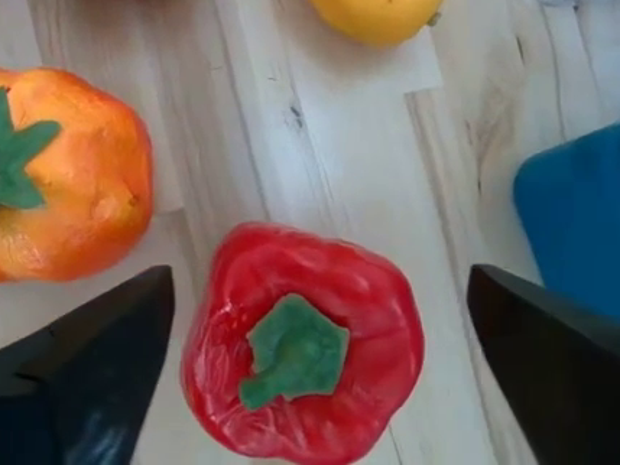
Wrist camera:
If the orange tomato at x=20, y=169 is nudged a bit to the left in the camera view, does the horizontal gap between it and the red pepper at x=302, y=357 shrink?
no
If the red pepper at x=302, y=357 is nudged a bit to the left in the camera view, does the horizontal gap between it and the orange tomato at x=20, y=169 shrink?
yes
